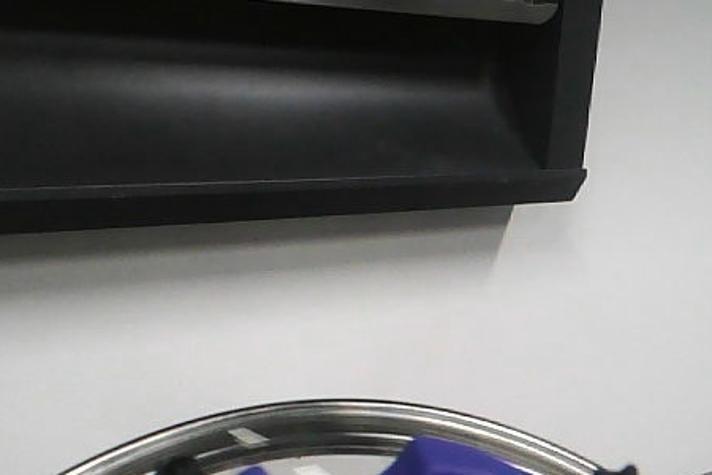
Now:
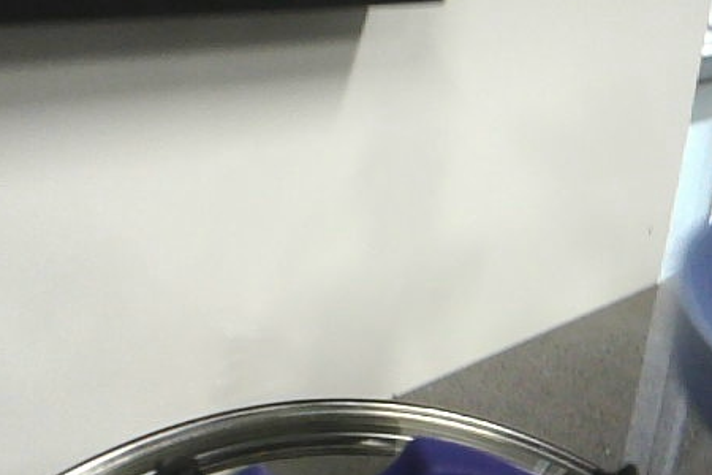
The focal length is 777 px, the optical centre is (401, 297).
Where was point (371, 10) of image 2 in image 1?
[516, 207]
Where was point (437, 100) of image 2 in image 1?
[568, 273]
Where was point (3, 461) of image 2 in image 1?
out of view
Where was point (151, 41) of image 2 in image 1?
[358, 228]
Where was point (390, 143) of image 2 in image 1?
[528, 305]
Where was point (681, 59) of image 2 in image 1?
out of view
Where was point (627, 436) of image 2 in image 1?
out of view
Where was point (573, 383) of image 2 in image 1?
out of view
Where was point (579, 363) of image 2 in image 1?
out of view
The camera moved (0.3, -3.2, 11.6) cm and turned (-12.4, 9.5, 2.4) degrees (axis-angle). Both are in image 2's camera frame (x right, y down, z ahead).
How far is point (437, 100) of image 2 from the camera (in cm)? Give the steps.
In image 1: (568, 273)
Lens distortion: small
Corrected for the turn = (568, 273) rotated by (12.4, -9.5, -2.4) degrees = (435, 98)
Disparity in x = 435 - 437 = -2 px, too small to triangulate
Depth: about 51.8 cm
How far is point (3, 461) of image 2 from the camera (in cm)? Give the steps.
In image 1: out of view, so can't triangulate
Depth: about 41.8 cm
